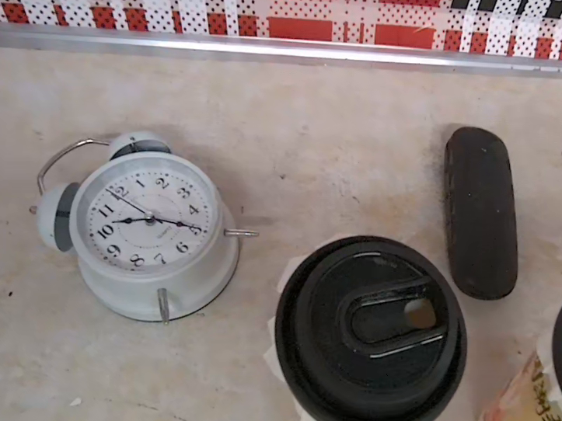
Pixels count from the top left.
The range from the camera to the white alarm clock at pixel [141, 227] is 41 centimetres.
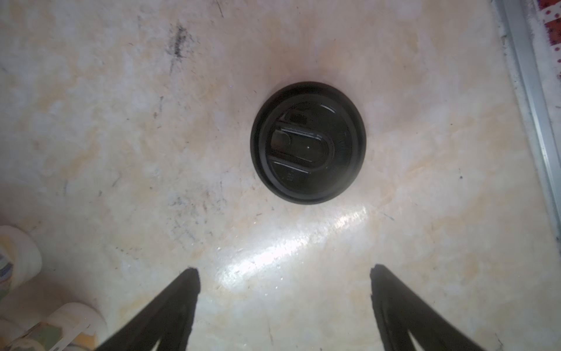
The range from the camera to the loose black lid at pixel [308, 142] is 14 centimetres.
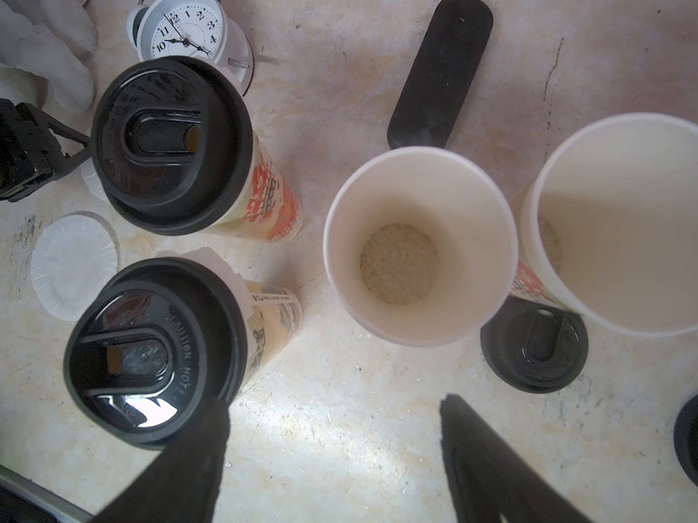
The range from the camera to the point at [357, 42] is 33 centimetres.
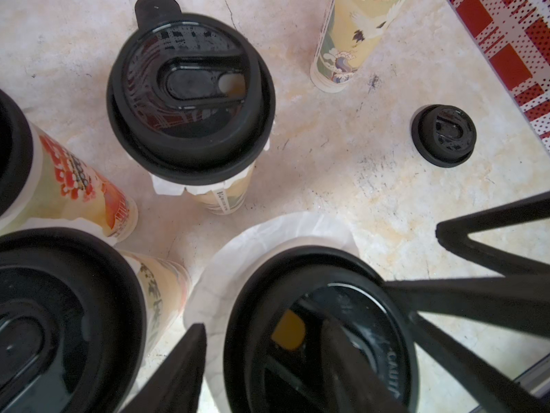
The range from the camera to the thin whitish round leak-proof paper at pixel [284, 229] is 11 centimetres.
